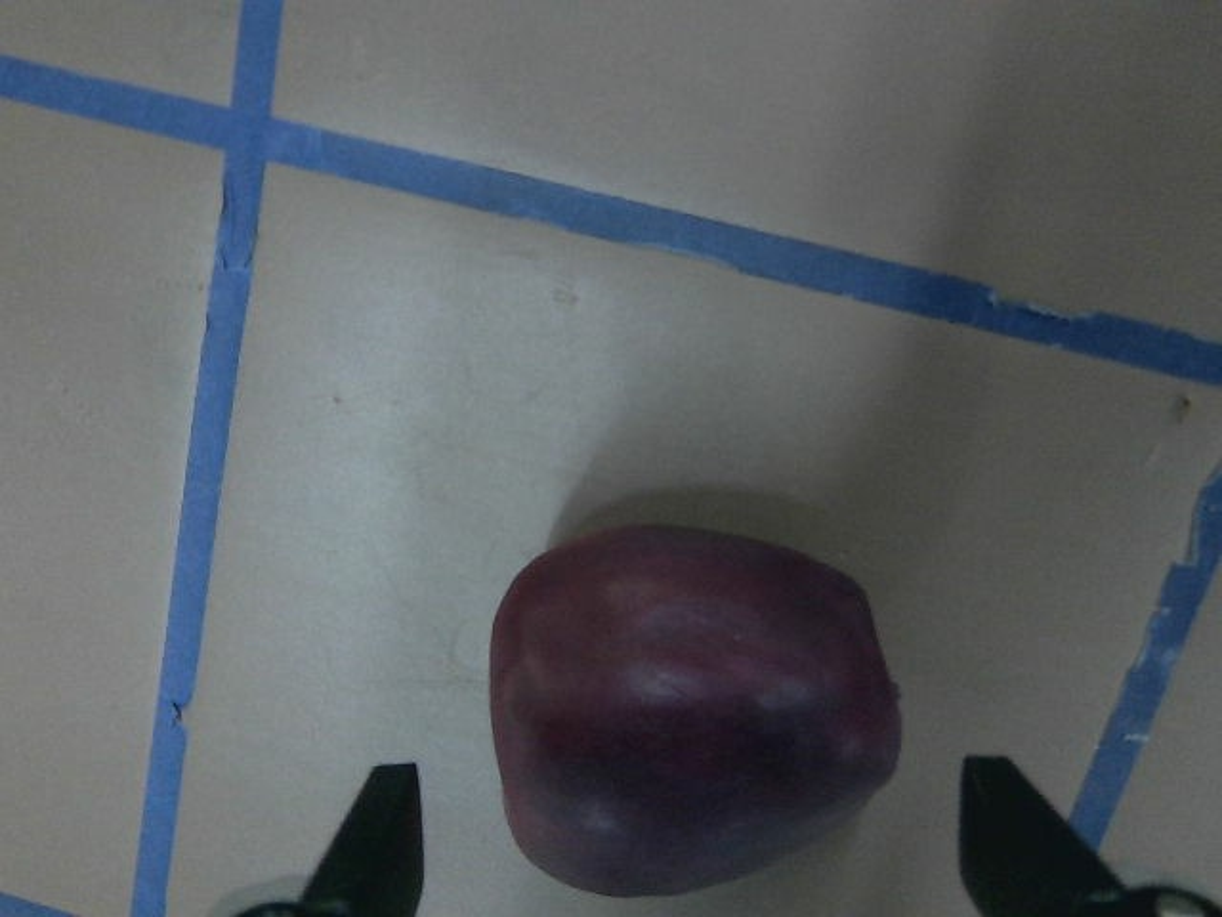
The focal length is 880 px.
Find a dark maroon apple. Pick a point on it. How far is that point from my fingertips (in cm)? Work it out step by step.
Where the fingertips would meet: pixel (684, 778), depth ≈ 16.0 cm
Dark maroon apple: pixel (694, 692), depth ≈ 17.1 cm
Forward = object depth - fingertip depth = 17.1 - 16.0 = 1.1 cm
Right of the fingertips ≈ 0.3 cm
Down from the fingertips ≈ -1.3 cm
Straight-line distance = √(forward² + right² + down²) = √(1.1² + 0.3² + (-1.3)²) = 1.7 cm
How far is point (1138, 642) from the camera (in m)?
0.21
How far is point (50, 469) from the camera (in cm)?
22.9
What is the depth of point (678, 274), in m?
0.20
